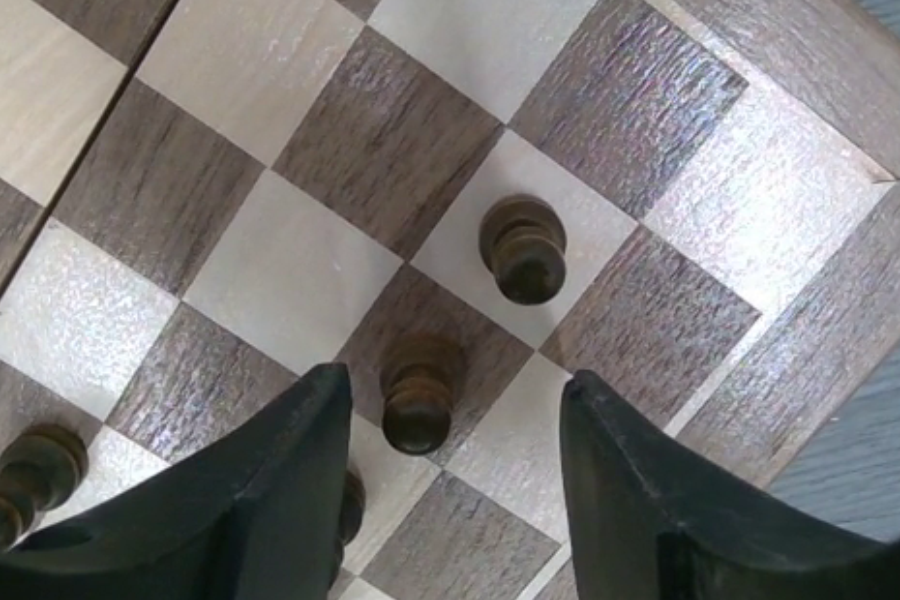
Measured from the fingertips, the tiny dark-brown wooden pawn at (45, 457) is 8 centimetres away.
Relative to the jaws, the side-to-side position of the checkered wooden chessboard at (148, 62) is 5 centimetres left.
The camera sees the checkered wooden chessboard at a depth of 14 centimetres.
